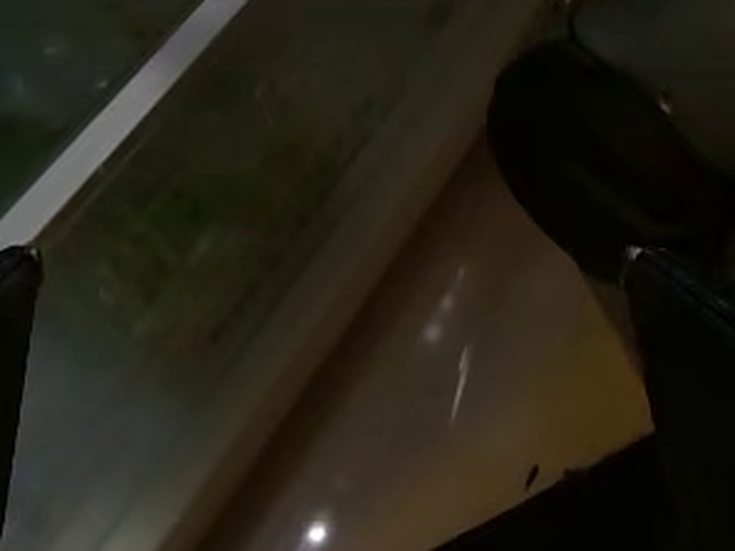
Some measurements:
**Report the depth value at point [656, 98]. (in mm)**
about 309mm

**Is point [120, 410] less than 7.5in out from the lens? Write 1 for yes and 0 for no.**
0

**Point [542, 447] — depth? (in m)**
about 0.627m

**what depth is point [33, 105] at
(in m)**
about 0.375m

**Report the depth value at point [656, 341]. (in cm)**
about 10.8cm

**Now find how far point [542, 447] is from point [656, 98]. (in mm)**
about 354mm

